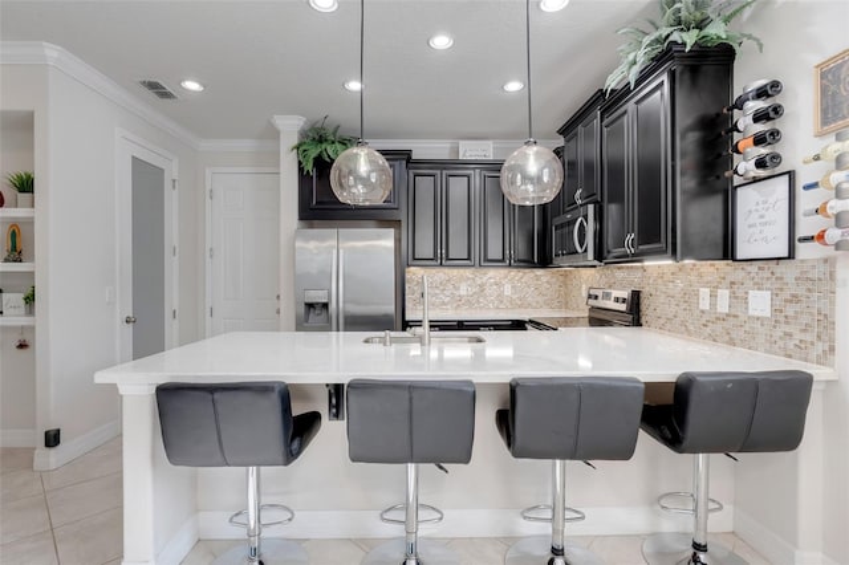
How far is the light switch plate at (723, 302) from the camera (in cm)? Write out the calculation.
Endpoints: (723, 289), (722, 313)
Physical span ≈ 12.4 cm
Apparent span = √((723 - 722)² + (313 - 289)²) = 24 px
Focal length ≈ 440 px
Depth = focal length · physical span / apparent span = 440 · 12.4 / 24 = 227.3 cm
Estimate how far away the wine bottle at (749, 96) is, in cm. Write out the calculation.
Endpoints: (724, 110), (782, 86)
Physical span ≈ 27.1 cm
Apparent span = √((782 - 724)² + (110 - 86)²) = 63 px
Depth = focal length · physical span / apparent span = 440 · 27.1 / 63 = 189.3 cm
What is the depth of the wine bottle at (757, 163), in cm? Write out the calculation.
Endpoints: (725, 175), (781, 156)
Physical span ≈ 25.3 cm
Apparent span = √((781 - 725)² + (175 - 156)²) = 59 px
Depth = focal length · physical span / apparent span = 440 · 25.3 / 59 = 188.7 cm
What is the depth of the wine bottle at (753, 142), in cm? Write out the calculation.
Endpoints: (731, 148), (781, 133)
Physical span ≈ 22.1 cm
Apparent span = √((781 - 731)² + (148 - 133)²) = 52 px
Depth = focal length · physical span / apparent span = 440 · 22.1 / 52 = 187.0 cm
